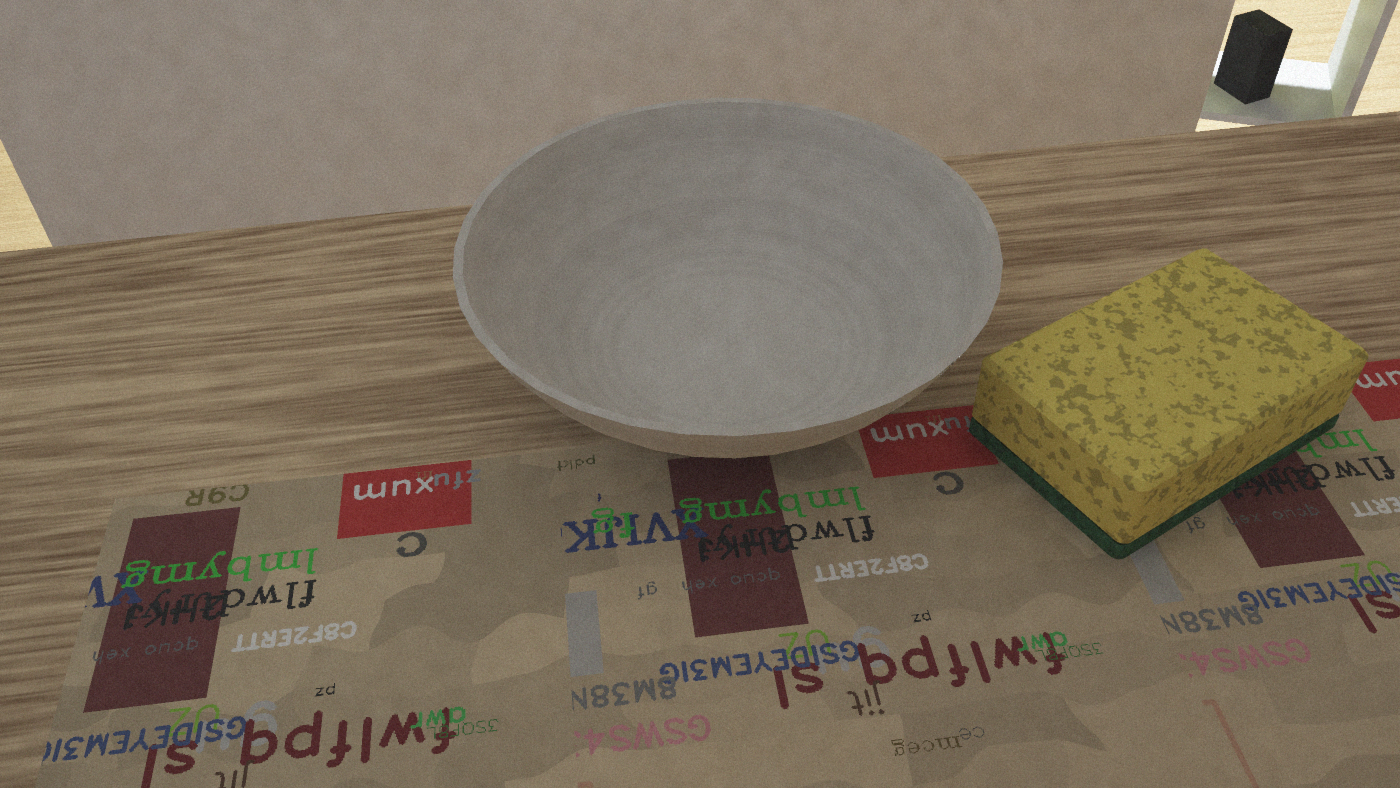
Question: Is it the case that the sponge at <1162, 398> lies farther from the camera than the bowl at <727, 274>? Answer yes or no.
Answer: no

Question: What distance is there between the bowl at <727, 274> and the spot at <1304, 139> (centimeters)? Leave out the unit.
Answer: 25.3

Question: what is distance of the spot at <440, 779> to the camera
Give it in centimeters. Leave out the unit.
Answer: 30.2

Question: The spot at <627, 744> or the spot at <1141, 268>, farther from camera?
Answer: spot at <1141, 268>

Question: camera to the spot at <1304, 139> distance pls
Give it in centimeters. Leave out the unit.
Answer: 49.9

